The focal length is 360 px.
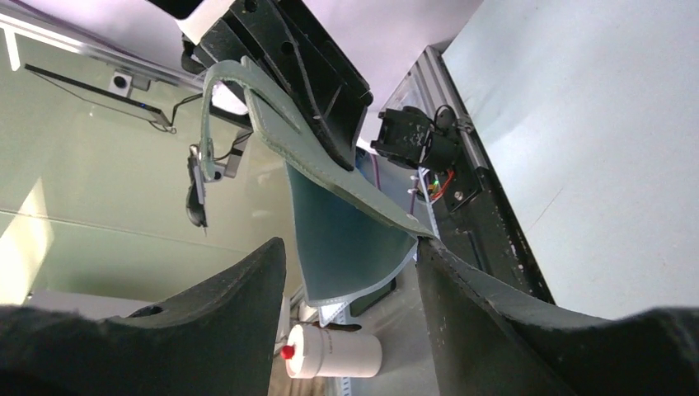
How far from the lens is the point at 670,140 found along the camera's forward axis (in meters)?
0.340

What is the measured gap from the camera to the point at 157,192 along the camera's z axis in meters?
1.496

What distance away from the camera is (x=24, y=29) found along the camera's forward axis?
666 mm

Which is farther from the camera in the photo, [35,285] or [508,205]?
[35,285]

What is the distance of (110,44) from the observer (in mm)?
734

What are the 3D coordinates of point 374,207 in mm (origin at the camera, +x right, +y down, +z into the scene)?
(9, 3, 150)

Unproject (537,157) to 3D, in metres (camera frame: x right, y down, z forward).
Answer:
(0.246, -0.056, 0.468)

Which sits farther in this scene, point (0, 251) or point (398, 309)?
point (0, 251)

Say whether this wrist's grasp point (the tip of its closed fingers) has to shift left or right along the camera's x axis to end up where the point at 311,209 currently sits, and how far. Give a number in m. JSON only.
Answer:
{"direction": "left", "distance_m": 0.019}

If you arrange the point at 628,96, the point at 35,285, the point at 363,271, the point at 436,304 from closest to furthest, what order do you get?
the point at 436,304 < the point at 363,271 < the point at 628,96 < the point at 35,285

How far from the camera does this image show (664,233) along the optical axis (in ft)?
1.068

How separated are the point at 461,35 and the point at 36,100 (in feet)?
4.575

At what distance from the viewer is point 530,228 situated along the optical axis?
45.2 cm

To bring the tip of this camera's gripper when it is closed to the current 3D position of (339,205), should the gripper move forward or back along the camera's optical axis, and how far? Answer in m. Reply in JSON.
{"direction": "forward", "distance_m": 0.024}

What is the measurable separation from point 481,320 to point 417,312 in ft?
1.831

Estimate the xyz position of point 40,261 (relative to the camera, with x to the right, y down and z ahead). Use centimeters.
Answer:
(-145.8, 28.7, 164.1)

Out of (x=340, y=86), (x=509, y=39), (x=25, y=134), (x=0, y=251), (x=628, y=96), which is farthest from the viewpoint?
(x=0, y=251)

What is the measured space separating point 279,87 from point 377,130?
391 mm

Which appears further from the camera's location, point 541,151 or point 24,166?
point 24,166

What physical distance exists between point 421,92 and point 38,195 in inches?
62.31

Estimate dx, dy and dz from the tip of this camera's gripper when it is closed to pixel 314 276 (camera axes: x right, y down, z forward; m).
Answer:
(-0.016, 0.016, 0.005)

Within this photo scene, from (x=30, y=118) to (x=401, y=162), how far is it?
1.411 m

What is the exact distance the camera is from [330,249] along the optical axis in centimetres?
16.3

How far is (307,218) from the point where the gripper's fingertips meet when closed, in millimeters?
28

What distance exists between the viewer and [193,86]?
806mm

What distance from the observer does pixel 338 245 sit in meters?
0.164

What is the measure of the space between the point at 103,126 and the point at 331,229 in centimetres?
147.7
